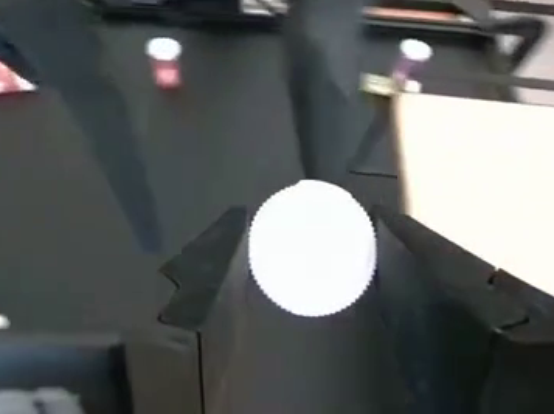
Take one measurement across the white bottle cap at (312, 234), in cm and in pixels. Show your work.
Physical size ≈ 2.7 cm
Opposite edges: (312, 180), (312, 315)
Apparent size = 315 - 180 = 135 px
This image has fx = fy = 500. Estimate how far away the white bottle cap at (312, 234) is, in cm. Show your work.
Depth = focal length · physical size / apparent size = 500 · 2.7 / 135 = 10.0 cm
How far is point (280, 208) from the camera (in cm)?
10.5
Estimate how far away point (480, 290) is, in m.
0.067
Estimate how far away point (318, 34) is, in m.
0.153
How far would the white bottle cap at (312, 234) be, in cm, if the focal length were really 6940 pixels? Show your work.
Depth = focal length · physical size / apparent size = 6940 · 2.7 / 135 = 138.8 cm
